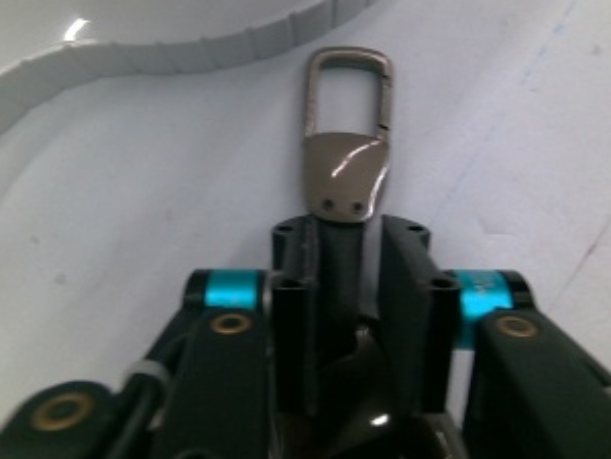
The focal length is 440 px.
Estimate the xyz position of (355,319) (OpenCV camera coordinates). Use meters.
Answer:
(0.010, 0.018, 0.089)

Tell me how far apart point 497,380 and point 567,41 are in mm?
94

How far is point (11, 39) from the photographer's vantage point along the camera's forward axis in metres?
0.10

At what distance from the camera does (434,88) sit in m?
0.11

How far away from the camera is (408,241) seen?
8.4 centimetres

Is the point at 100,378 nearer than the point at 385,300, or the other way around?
the point at 385,300

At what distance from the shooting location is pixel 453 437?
77 mm

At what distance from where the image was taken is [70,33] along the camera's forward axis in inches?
4.01

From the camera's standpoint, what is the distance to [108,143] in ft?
0.37

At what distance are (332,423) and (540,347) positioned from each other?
0.04 m

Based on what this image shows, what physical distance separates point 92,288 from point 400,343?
0.258 feet

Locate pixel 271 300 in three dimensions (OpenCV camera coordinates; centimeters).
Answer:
(-0.6, 1.2, 7.2)

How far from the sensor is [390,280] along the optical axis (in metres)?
0.09

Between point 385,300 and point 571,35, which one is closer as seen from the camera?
point 385,300

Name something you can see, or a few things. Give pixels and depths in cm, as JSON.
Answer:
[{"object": "dark metal clip", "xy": [345, 162], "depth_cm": 9.2}]

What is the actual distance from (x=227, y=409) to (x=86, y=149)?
8.7cm

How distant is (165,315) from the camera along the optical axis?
0.11m
